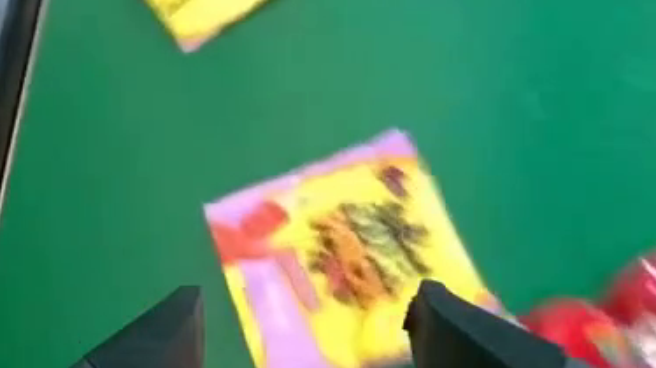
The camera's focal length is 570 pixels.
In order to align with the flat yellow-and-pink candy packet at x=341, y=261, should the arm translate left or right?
Looks like right.
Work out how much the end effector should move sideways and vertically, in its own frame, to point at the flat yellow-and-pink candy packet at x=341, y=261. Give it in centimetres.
It's 1.7 centimetres right and 2.9 centimetres down.
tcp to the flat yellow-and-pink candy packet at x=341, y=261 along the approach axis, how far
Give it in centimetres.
Around 8.2 centimetres forward.
